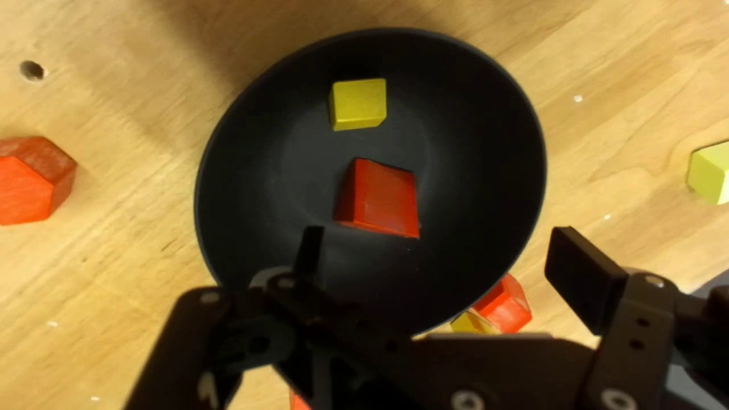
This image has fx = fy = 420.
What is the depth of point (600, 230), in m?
0.330
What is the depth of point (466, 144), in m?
0.236
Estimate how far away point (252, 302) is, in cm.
11.3
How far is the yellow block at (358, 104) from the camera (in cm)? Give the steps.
True size ~ 2.8 cm
Endpoints: (332, 106), (386, 102)
Size in the image = sqrt((386 - 332)**2 + (106 - 102)**2) = 54 px
Depth = focal length * true size / size in the image = 420 * 2.8 / 54 = 21.8 cm
